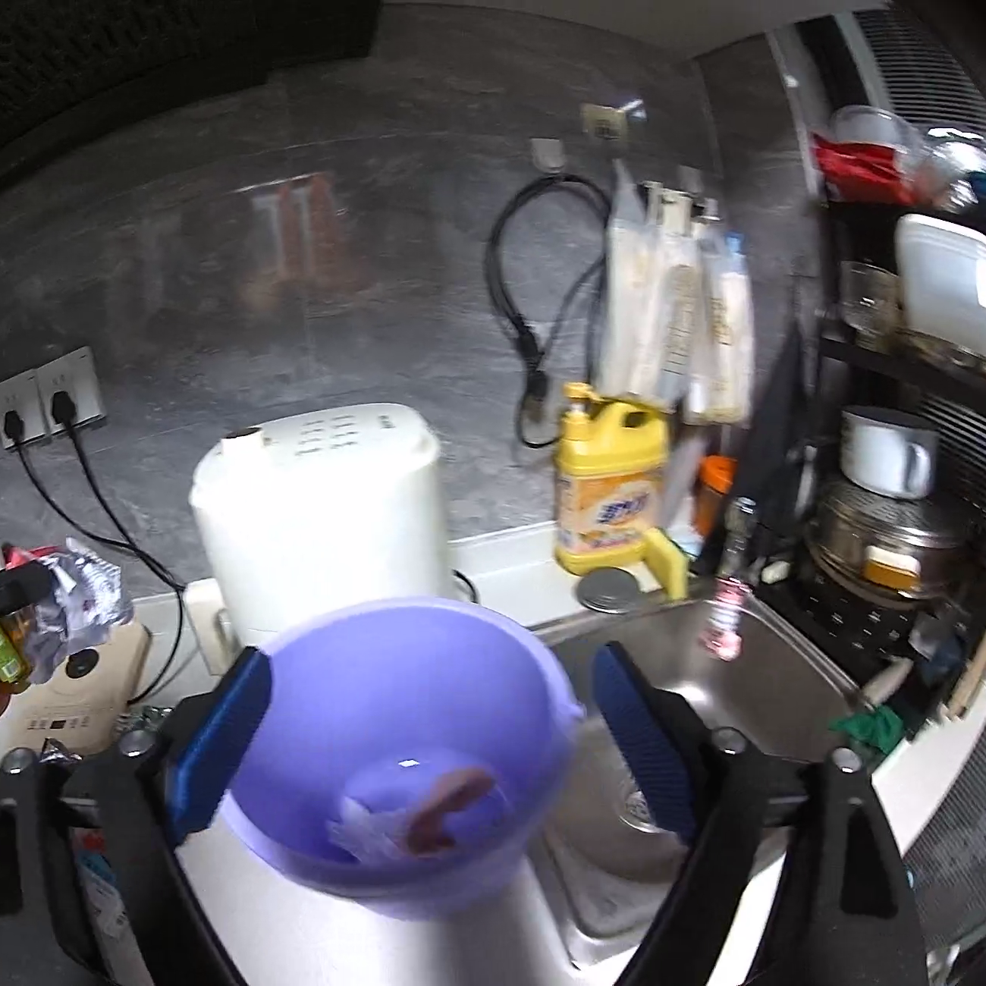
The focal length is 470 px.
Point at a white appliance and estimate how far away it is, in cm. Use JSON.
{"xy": [317, 509], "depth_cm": 30.9}
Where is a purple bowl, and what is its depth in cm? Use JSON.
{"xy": [400, 698], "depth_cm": 32.6}
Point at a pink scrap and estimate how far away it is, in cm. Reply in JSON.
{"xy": [453, 805], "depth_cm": 27.6}
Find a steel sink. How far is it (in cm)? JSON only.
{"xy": [696, 683], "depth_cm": 53.9}
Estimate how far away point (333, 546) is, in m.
0.320
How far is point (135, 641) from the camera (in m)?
0.505
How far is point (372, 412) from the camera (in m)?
0.431
